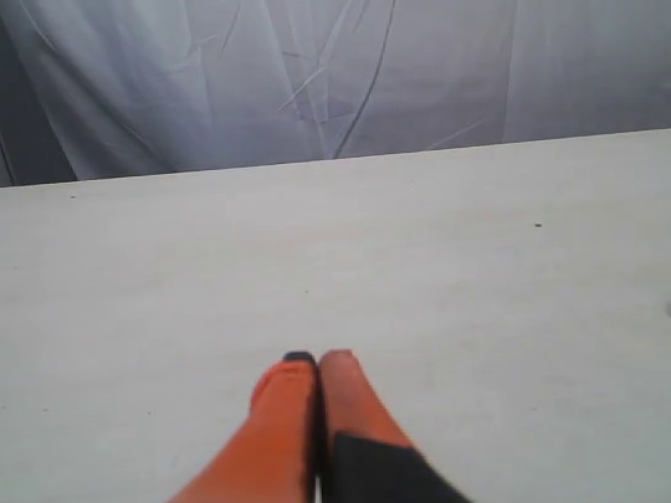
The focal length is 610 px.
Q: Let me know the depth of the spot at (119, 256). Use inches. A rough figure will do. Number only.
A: 21
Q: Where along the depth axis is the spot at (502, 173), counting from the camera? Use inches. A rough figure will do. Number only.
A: 26
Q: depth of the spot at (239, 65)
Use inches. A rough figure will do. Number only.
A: 30
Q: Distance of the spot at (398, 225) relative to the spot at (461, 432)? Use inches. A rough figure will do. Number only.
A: 10
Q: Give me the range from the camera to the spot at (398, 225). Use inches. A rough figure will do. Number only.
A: 22
